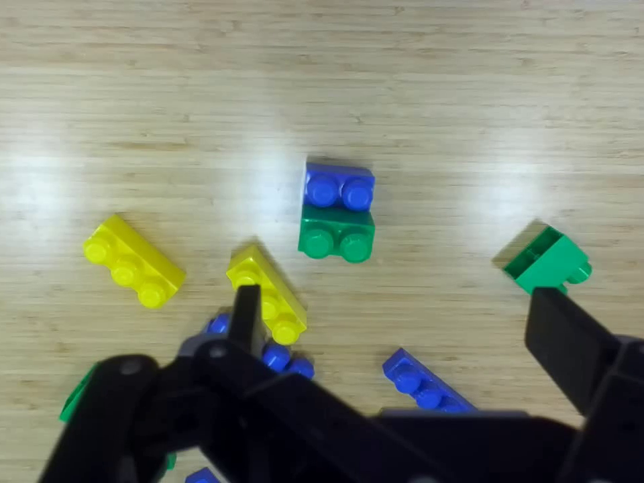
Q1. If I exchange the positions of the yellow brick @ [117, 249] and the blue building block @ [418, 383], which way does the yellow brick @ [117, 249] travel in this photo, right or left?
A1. Right.

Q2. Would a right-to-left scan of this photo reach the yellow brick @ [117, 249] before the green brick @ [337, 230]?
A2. No.

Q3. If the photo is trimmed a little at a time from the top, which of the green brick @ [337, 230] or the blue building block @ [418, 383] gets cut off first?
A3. The green brick.

